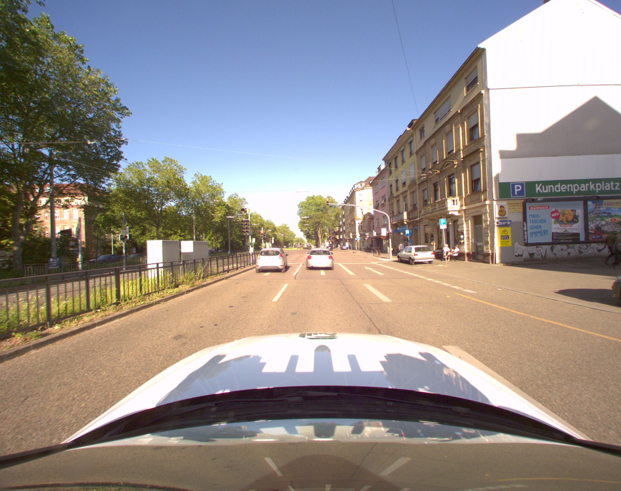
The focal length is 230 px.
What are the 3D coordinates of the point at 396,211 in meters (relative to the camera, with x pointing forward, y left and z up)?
(32.22, -11.30, 4.49)

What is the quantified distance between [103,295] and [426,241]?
82.8ft

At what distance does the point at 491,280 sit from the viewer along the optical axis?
9827mm

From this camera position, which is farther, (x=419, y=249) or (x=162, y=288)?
(x=419, y=249)

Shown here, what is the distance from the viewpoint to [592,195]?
48.2ft

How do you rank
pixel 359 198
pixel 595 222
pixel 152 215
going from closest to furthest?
pixel 595 222 < pixel 152 215 < pixel 359 198

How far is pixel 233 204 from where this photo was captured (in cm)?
6916

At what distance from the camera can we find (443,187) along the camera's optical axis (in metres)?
20.3

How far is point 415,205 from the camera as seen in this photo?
2680 cm

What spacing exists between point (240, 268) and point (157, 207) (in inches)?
1412

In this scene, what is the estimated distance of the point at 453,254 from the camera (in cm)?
1805

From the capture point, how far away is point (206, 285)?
9018 mm

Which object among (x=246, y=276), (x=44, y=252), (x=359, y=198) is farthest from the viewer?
(x=359, y=198)

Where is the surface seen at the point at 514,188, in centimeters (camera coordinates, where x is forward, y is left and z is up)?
(1482, -1272, 349)

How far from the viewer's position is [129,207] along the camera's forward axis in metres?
36.8

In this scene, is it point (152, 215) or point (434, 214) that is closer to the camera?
point (434, 214)

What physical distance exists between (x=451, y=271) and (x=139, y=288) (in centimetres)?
1427

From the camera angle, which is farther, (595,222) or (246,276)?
(595,222)

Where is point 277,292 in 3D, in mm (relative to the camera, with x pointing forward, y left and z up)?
(7592, 1218, -1567)

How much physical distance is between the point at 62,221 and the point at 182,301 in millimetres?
83680

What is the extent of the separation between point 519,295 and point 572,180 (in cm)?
1361

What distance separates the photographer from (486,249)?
15625 millimetres

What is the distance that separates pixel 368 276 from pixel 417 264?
764 centimetres
